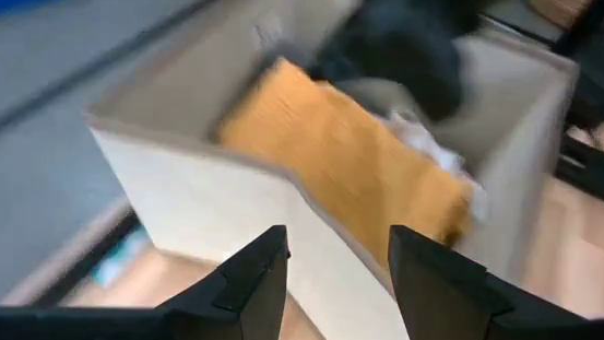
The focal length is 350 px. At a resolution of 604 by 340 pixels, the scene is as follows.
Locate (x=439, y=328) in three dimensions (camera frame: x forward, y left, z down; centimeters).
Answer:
(7.2, -2.8, 3.3)

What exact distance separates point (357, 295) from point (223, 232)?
5.02 inches

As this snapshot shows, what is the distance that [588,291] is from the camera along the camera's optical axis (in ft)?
1.403

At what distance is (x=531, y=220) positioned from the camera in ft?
1.587

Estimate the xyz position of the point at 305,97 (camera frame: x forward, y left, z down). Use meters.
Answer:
(0.378, -0.003, -0.076)

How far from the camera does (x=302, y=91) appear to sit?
1.243 ft

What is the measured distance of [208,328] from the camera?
0.045 m

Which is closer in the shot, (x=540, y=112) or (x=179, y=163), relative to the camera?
(x=179, y=163)

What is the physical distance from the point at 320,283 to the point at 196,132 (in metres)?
0.197

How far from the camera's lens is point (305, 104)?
376 mm

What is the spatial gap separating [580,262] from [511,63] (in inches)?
11.32

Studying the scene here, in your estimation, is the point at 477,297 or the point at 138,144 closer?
the point at 477,297

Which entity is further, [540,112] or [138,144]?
[540,112]

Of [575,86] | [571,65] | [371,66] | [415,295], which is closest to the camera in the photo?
[415,295]

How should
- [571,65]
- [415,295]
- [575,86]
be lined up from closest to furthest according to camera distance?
[415,295] → [571,65] → [575,86]

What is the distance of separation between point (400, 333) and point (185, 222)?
0.195 m

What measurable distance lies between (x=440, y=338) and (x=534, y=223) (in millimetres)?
502

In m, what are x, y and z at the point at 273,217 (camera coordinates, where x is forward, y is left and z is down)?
(0.240, 0.019, 0.032)

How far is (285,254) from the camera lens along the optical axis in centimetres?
9.5

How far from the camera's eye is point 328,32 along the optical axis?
431mm

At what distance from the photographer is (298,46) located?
1.494 feet

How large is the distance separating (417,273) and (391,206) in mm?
279

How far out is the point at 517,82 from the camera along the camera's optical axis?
360mm
